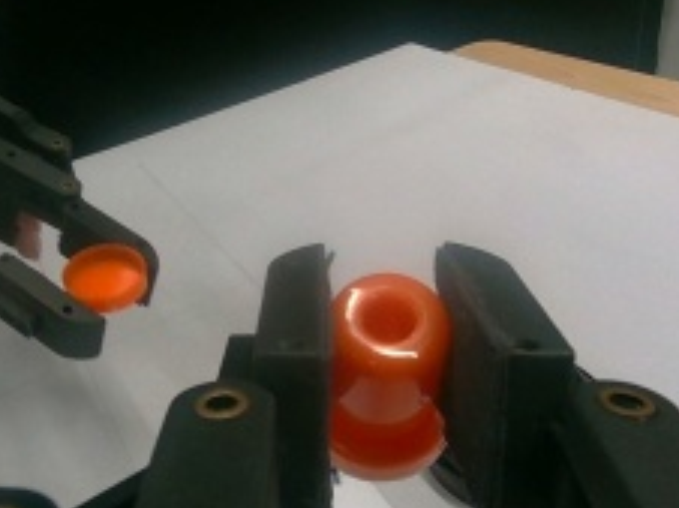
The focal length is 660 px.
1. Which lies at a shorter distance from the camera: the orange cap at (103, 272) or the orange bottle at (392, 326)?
The closer one is the orange bottle.
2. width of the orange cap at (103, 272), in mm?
Maybe 26 mm.
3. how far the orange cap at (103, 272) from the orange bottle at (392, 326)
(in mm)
Roughly 145 mm in a straight line.
